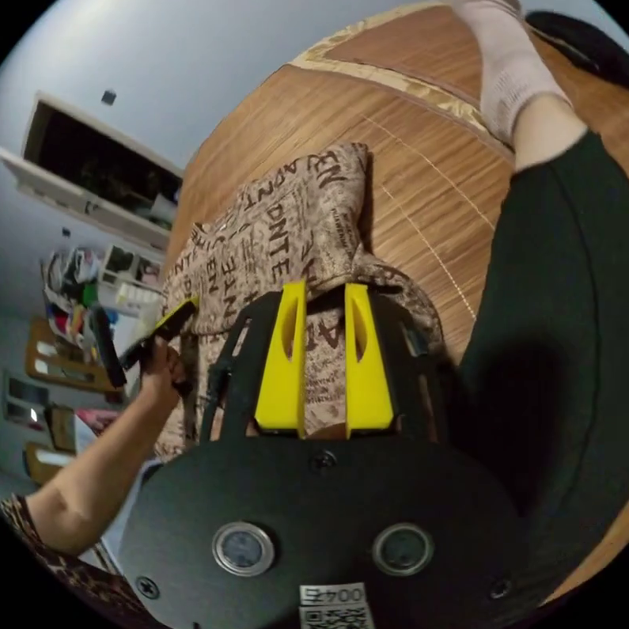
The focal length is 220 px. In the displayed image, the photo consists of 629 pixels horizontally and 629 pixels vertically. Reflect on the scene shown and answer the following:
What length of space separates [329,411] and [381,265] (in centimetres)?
15.2

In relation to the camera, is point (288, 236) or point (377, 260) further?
point (288, 236)

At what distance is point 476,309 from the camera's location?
0.529 feet

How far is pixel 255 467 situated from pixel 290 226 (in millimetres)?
292

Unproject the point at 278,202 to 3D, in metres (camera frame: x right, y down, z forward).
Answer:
(-0.058, -0.175, 0.319)

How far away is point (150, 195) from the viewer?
7.199ft

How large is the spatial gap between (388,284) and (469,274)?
3.08 inches

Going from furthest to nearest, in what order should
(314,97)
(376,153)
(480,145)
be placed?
(314,97) → (376,153) → (480,145)

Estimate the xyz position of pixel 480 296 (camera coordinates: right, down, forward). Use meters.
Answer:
(0.145, -0.013, 0.160)

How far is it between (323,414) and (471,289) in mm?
188

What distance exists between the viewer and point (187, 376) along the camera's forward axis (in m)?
0.39

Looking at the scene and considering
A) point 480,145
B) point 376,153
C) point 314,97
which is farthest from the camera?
point 314,97

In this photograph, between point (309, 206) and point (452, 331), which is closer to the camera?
point (452, 331)

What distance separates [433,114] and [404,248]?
21.9 cm

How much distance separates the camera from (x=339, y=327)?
224mm

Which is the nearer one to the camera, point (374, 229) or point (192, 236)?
point (374, 229)

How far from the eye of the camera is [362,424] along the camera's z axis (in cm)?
6.3

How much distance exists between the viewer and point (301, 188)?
292 mm

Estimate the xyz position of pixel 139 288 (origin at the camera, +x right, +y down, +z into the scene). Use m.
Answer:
(-1.831, -0.232, 1.897)

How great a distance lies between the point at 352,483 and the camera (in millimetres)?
44

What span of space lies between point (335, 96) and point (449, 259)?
0.45m

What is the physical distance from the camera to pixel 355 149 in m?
0.23

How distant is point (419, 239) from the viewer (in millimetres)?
198
